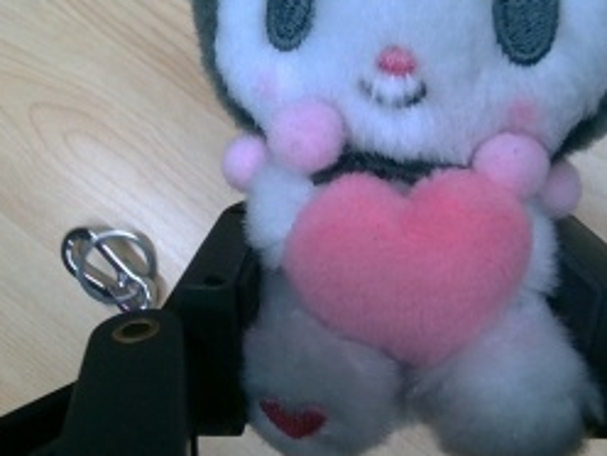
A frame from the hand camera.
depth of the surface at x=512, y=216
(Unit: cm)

about 5.7cm

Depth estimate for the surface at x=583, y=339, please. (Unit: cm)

about 7.1cm

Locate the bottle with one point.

no bottle in view

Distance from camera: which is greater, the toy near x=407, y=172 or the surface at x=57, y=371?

the surface at x=57, y=371

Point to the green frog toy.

green frog toy not visible

